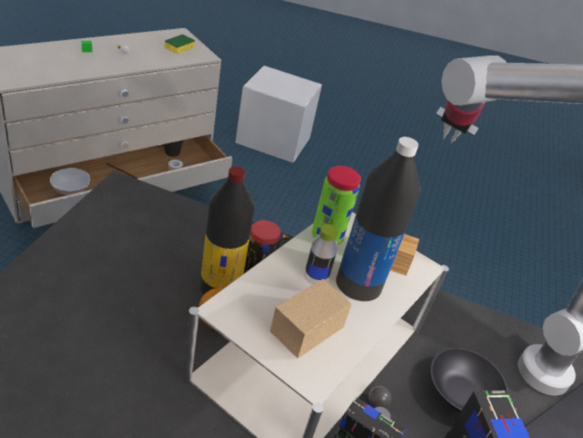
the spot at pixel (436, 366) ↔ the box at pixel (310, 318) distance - 39.9 centimeters
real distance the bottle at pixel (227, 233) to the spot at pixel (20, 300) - 43.5 centimeters
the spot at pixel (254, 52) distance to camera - 372.7 centimeters
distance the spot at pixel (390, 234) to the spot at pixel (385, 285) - 17.4 centimeters
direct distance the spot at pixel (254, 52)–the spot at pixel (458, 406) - 297.0 centimeters
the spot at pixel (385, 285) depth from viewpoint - 111.8 centimeters
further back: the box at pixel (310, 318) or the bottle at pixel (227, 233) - the bottle
